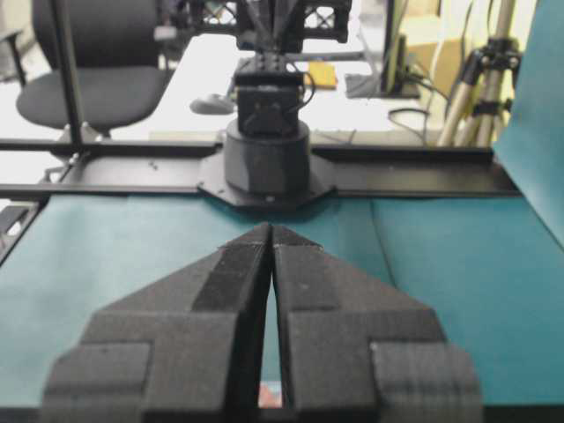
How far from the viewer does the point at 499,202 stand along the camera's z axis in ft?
2.69

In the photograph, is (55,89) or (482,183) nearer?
(482,183)

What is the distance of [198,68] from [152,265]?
3.321 feet

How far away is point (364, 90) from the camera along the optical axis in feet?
4.81

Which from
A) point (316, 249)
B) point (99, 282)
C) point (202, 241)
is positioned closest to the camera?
point (316, 249)

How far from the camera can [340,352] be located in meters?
0.08

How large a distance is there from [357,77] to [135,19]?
0.99 meters

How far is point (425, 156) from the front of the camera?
0.93 metres

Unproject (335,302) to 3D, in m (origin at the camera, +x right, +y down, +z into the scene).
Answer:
(0.009, 0.014, 0.094)

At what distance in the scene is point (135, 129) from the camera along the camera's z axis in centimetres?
198.8

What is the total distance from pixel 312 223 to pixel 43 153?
1.603 ft

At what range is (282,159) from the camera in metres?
0.72

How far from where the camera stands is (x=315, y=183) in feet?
2.60

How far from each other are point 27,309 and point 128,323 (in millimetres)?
557

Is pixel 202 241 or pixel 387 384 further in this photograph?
pixel 202 241

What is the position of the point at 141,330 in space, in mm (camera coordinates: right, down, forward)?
(-20, 16, 84)

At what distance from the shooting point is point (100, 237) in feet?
2.34

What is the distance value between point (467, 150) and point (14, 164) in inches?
28.41

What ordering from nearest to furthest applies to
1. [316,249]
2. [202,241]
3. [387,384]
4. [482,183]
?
[387,384]
[316,249]
[202,241]
[482,183]

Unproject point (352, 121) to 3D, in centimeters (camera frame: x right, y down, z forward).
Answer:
(16.3, -21.9, 126.8)

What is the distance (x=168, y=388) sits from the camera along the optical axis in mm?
78
